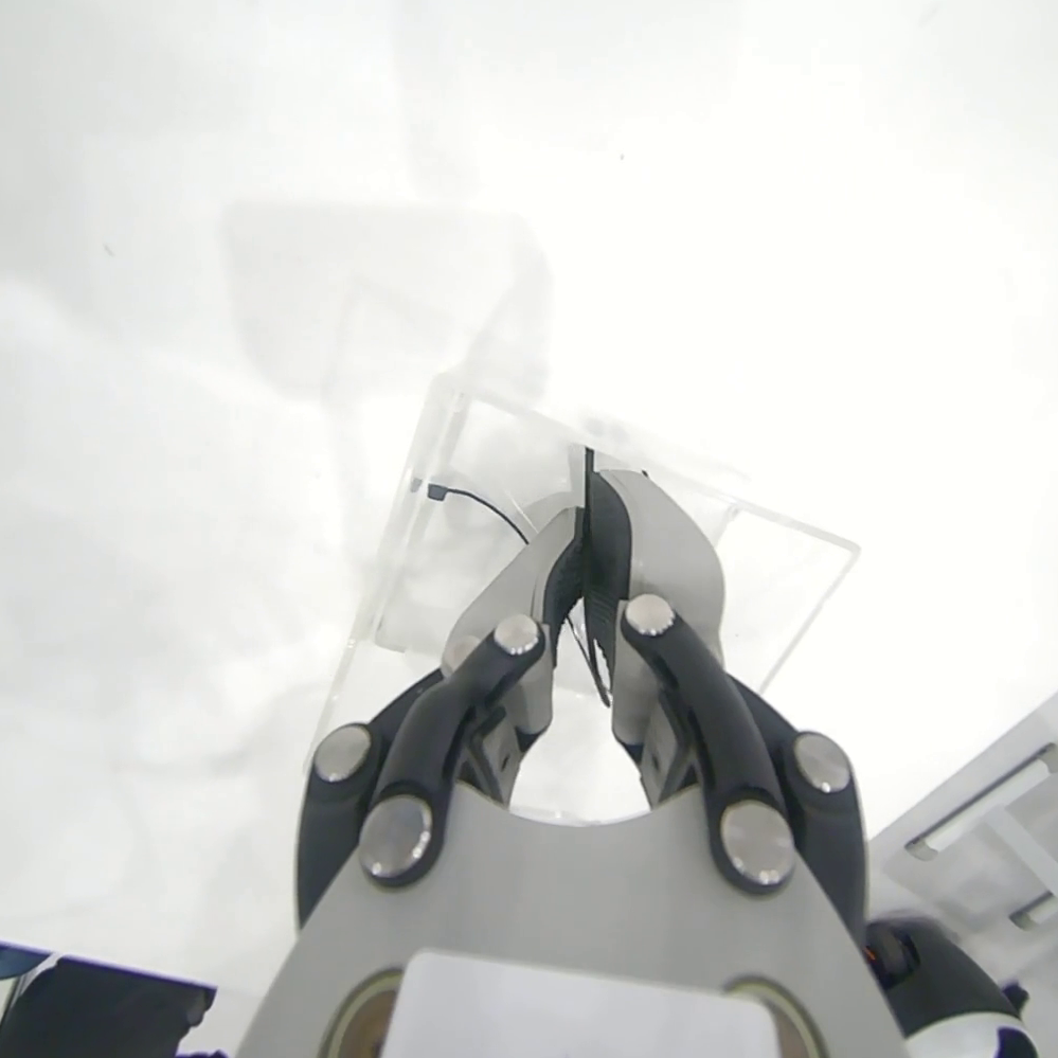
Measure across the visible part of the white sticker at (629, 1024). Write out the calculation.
True size ~ 3.7 cm
Opposite edges: (391, 1024), (773, 1024)
Size in the image = 773 - 391 = 382 px
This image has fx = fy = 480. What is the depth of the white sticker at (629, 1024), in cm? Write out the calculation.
Depth = focal length * true size / size in the image = 480 * 3.7 / 382 = 4.6 cm
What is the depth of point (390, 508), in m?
0.13
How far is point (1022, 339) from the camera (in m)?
0.13
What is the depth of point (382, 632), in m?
0.14
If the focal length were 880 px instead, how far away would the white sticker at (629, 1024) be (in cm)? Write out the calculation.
Depth = focal length * true size / size in the image = 880 * 3.7 / 382 = 8.5 cm
